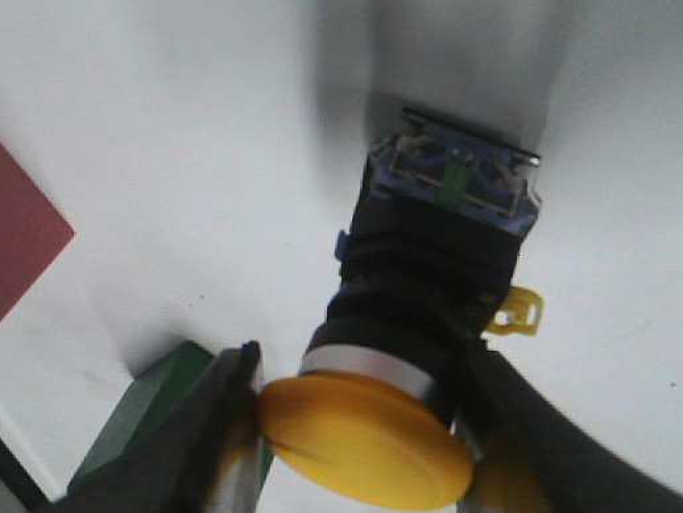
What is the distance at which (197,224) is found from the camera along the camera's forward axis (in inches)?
7.48

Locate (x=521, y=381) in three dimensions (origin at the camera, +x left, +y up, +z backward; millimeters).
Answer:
(-29, -20, -103)

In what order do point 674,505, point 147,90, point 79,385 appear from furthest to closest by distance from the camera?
1. point 79,385
2. point 147,90
3. point 674,505

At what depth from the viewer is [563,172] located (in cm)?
14.2

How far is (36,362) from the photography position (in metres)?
0.28

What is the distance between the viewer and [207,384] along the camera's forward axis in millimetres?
108

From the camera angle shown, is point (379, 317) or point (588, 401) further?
point (588, 401)

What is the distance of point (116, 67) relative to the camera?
15.9 centimetres

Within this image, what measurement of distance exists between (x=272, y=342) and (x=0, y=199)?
91 millimetres

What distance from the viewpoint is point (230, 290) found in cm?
20.6

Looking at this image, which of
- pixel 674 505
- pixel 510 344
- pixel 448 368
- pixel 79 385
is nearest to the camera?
pixel 674 505

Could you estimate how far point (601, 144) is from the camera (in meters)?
0.14

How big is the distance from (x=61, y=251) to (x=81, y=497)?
143 mm

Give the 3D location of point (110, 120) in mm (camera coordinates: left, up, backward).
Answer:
(61, 36, -172)

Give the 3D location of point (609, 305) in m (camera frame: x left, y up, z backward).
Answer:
(-0.069, -0.012, -0.164)

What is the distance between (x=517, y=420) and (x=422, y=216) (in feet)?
0.14

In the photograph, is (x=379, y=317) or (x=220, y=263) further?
(x=220, y=263)

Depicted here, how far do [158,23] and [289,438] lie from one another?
0.318 feet

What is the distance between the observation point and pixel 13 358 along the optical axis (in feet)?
0.91

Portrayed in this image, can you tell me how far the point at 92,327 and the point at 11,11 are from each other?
0.399ft

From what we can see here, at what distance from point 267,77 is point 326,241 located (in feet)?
0.16

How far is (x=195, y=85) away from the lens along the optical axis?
0.16 m

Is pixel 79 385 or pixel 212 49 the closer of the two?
pixel 212 49
